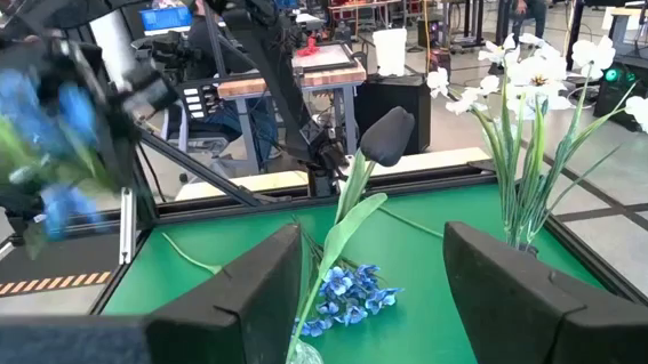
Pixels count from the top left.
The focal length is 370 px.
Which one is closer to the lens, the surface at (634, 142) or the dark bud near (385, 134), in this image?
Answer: the dark bud near (385, 134)
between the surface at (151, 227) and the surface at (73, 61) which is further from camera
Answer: the surface at (151, 227)
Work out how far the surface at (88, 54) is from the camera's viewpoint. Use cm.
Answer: approx. 38.7 centimetres
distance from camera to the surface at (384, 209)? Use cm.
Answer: approx. 74.8 centimetres
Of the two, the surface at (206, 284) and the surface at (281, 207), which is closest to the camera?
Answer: the surface at (206, 284)
